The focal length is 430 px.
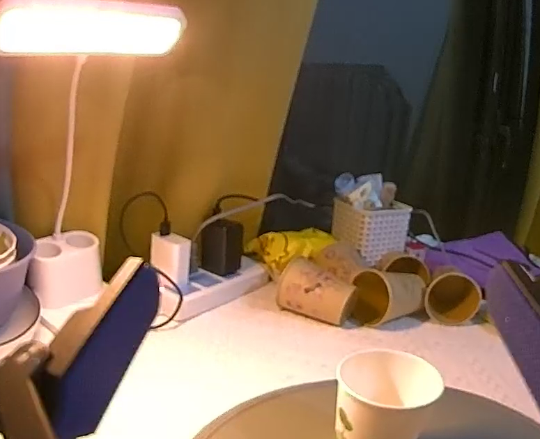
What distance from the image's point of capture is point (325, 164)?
34.16 inches

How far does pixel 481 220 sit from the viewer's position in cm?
137.9

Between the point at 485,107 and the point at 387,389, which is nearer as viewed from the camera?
the point at 387,389

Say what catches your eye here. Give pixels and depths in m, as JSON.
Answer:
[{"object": "white paper cup", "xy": [384, 413], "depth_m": 0.249}]

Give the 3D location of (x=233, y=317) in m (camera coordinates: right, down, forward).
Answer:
(-0.047, 0.124, 0.529)

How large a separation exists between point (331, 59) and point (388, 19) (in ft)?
0.786

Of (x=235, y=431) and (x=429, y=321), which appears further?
(x=429, y=321)

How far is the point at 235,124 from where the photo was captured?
21.70 inches

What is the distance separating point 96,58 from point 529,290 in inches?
17.04

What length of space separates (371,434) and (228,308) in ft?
1.045

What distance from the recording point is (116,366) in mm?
93

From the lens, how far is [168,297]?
0.494 m

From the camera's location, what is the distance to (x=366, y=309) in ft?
1.800

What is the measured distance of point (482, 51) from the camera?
1258 mm

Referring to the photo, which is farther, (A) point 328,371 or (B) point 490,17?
(B) point 490,17

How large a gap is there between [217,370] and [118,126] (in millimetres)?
280

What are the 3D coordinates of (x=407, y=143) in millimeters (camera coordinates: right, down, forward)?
(361, -197, 1073)

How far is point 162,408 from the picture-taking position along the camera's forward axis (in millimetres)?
338
